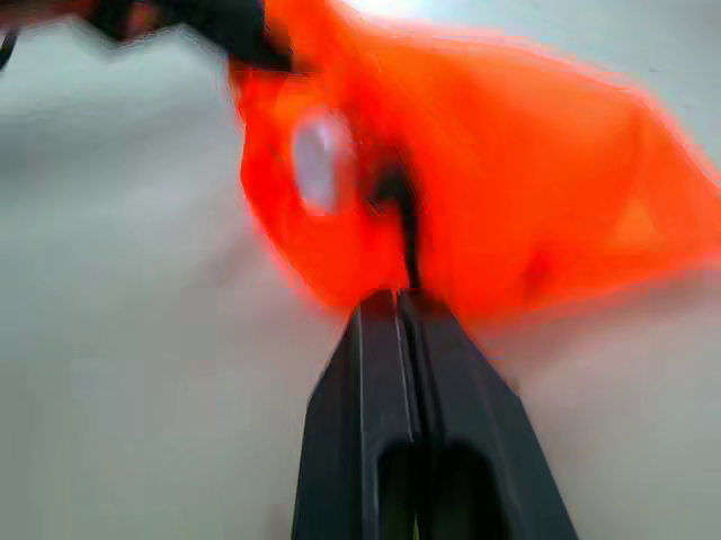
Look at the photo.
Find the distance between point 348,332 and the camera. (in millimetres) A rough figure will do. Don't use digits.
Seventy-three millimetres.
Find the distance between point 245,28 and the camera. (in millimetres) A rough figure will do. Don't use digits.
One hundred thirty-eight millimetres.
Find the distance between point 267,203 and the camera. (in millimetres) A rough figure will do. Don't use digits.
One hundred forty-three millimetres.
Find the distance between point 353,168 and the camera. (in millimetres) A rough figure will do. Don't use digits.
One hundred twelve millimetres.
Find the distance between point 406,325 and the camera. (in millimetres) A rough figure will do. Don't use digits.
Seventy-five millimetres.
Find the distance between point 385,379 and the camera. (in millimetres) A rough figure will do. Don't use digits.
Sixty-four millimetres.
